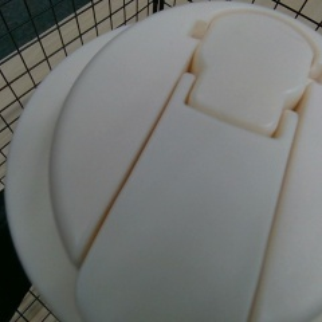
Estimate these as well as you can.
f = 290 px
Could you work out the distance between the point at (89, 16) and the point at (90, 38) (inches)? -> ~1.3 inches
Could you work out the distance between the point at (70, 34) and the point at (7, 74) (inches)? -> ~3.3 inches
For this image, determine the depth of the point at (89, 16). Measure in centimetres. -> ~33.9 centimetres
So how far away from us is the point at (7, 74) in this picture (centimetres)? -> ~28.9 centimetres
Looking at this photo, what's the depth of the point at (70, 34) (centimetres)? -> ~32.4 centimetres
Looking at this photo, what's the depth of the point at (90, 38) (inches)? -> ~12.8 inches
